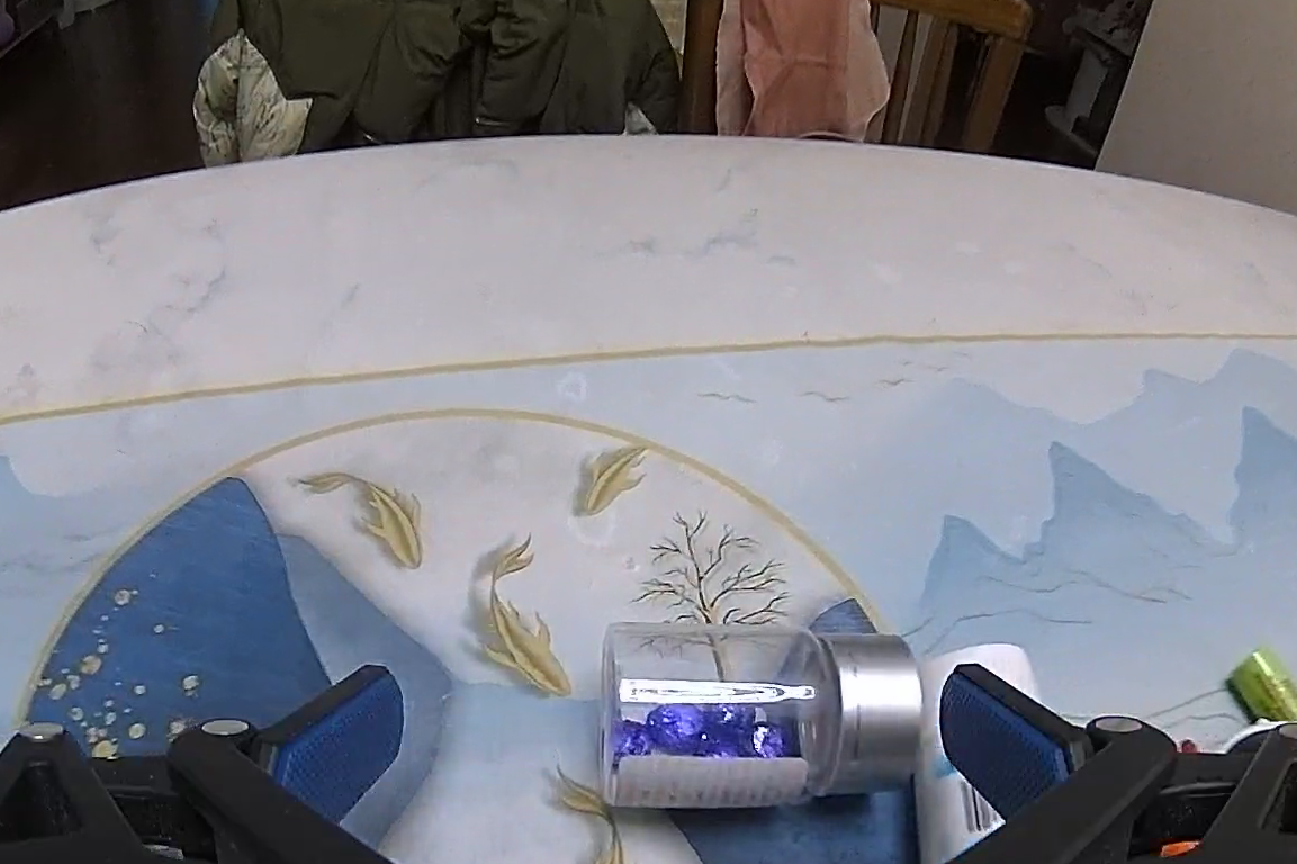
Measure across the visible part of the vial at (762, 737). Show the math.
Real size ≈ 3.9 cm
Edges: (762, 626), (762, 806)
Apparent size = 806 - 626 = 180 px
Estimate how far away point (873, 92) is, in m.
0.963
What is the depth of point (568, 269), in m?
0.330
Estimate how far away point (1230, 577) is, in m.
0.254
